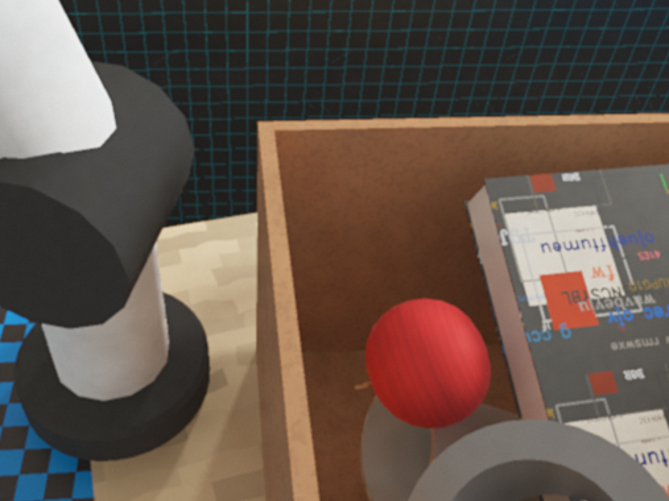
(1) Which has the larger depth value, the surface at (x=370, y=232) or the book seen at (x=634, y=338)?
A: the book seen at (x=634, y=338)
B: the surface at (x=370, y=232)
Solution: B: the surface at (x=370, y=232)
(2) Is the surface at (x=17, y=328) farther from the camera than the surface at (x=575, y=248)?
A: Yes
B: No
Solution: A: Yes
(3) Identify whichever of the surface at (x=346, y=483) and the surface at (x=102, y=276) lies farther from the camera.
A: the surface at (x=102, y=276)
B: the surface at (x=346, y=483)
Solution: B: the surface at (x=346, y=483)
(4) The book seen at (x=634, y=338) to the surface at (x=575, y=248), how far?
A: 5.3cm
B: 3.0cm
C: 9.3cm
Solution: A: 5.3cm
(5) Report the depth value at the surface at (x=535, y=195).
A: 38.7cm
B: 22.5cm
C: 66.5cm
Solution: A: 38.7cm
